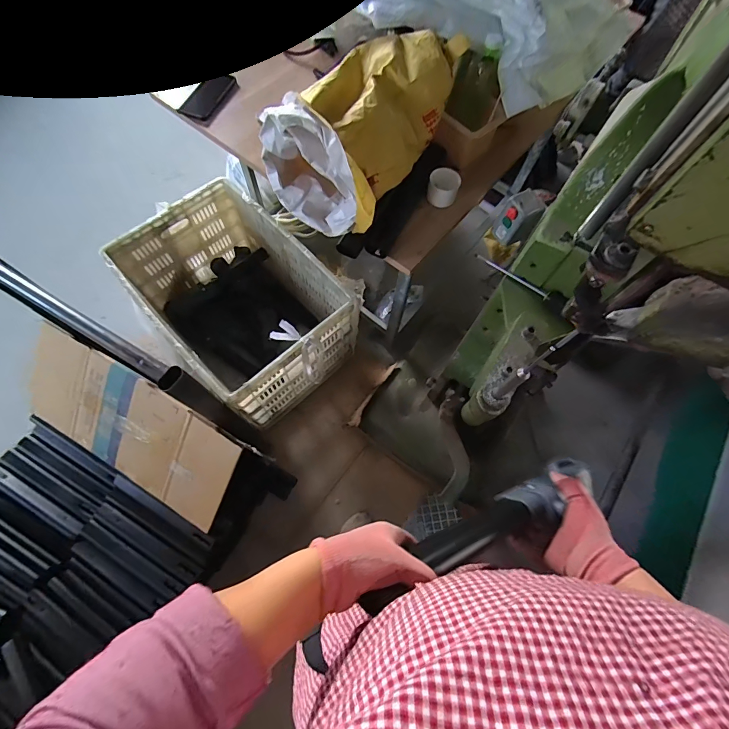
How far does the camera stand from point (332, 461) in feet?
4.353

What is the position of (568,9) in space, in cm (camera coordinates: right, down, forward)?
(43.7, -76.1, 79.9)

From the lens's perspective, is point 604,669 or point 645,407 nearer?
point 604,669

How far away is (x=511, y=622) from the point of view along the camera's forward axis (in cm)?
20.0

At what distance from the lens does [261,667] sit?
27.1 centimetres

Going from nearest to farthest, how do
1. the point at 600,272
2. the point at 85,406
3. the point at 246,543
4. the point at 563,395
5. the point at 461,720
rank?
1. the point at 461,720
2. the point at 600,272
3. the point at 85,406
4. the point at 246,543
5. the point at 563,395

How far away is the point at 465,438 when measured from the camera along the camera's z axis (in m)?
1.278

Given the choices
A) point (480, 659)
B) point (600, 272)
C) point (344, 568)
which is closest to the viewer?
point (480, 659)

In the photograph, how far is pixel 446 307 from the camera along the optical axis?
4.349 ft

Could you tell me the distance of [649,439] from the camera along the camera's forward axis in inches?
48.72

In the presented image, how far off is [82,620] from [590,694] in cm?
119.5

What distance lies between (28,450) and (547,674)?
136.6 cm

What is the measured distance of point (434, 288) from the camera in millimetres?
1346

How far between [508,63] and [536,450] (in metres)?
1.057

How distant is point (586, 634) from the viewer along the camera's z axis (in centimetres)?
20.0

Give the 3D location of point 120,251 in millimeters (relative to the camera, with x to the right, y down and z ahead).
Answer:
(-782, -362, 1197)

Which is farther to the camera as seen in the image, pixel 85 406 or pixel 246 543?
pixel 246 543

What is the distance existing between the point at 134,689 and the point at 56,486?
1116mm

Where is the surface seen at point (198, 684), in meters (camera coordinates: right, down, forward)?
(-0.104, 0.201, 0.235)

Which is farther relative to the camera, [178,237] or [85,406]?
[178,237]

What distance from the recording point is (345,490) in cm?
130.2

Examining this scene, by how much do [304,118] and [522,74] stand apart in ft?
1.514

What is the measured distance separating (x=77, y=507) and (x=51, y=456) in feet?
0.560
